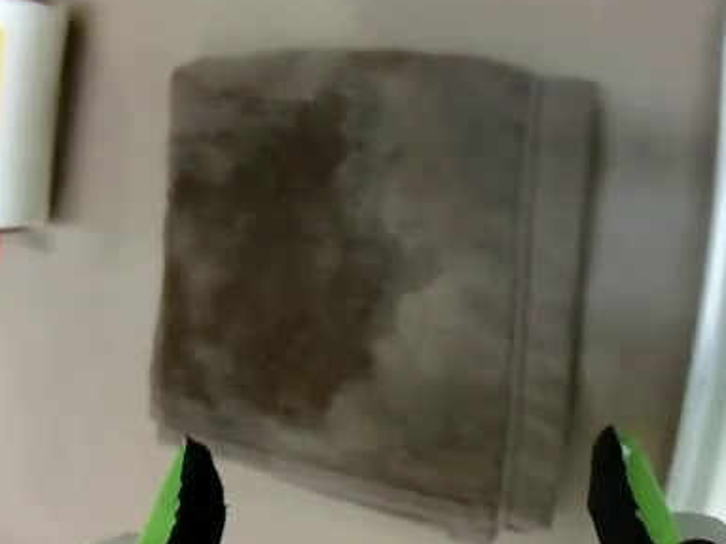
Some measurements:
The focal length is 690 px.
### is the spot at pixel (184, 474) further away than 0.3 meters from cam
Answer yes or no.
No.

### Between the spot at pixel (681, 243) and the spot at pixel (381, 10), which is further from where the shot was taken?
The spot at pixel (381, 10).

### The spot at pixel (721, 414) is how far from the camera?
About 0.193 meters.

### Give me the depth of the spot at pixel (541, 270).
About 0.209 meters.

